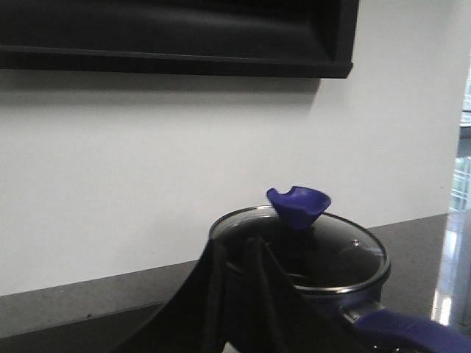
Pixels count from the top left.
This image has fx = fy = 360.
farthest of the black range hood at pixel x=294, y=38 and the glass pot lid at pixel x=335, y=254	the black range hood
